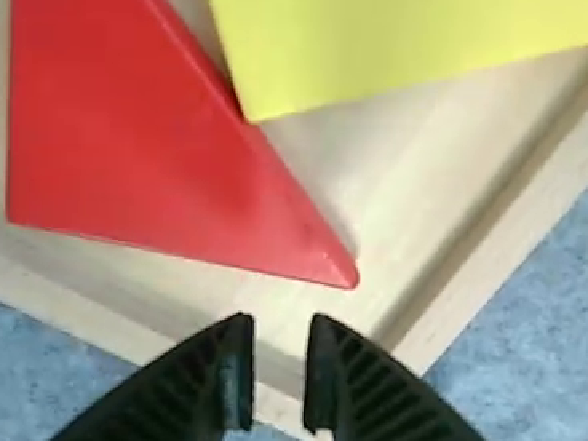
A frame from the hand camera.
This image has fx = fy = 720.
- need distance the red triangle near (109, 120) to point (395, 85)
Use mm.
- approximately 52 mm
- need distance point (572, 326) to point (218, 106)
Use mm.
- approximately 88 mm
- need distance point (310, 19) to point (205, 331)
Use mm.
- approximately 53 mm
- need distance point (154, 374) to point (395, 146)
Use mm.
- approximately 61 mm
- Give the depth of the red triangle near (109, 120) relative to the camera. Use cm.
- approximately 13.1 cm
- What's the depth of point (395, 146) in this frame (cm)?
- approximately 13.5 cm
